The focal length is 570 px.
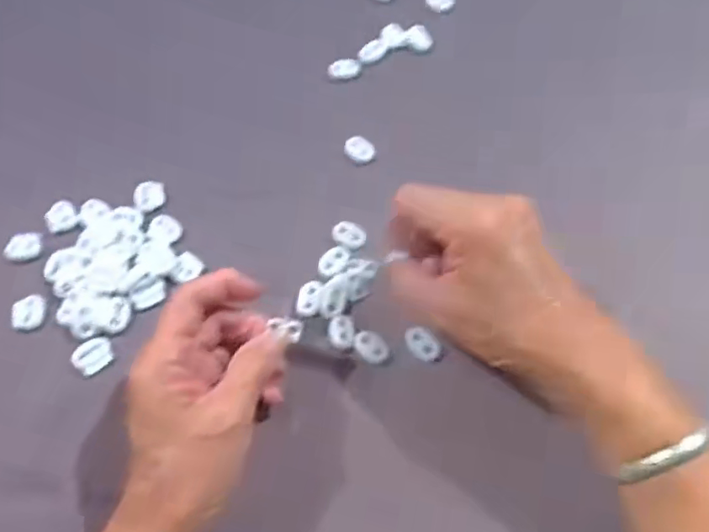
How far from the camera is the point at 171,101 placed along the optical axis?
1.241m

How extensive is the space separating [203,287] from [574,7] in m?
0.584

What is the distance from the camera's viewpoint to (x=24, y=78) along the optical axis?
2.932ft

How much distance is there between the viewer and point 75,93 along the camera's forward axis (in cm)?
101.3

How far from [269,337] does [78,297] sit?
0.452ft

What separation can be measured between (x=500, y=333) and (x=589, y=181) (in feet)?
1.578

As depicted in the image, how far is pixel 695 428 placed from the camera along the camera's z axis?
263 mm

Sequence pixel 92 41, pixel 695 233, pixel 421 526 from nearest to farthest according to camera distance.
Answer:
pixel 421 526
pixel 695 233
pixel 92 41

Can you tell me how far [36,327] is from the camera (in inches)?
13.64

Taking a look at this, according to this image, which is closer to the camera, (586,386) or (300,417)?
(586,386)

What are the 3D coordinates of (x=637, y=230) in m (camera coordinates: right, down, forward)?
(0.318, -0.040, 0.670)

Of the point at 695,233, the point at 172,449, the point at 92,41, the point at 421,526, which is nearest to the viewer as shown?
the point at 172,449

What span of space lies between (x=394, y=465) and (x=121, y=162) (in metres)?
1.012

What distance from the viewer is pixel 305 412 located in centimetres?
32.7

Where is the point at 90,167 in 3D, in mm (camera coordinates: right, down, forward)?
(-502, -184, 1050)

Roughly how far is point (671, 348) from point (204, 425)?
561 mm

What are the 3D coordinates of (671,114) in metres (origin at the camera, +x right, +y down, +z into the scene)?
(0.347, -0.167, 0.656)

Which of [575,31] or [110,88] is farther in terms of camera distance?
[110,88]

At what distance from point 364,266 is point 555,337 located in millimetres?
142

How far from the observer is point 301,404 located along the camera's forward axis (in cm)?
32.8

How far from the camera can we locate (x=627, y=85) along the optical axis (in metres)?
0.671

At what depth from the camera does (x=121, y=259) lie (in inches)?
14.14

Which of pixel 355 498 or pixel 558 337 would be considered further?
pixel 355 498
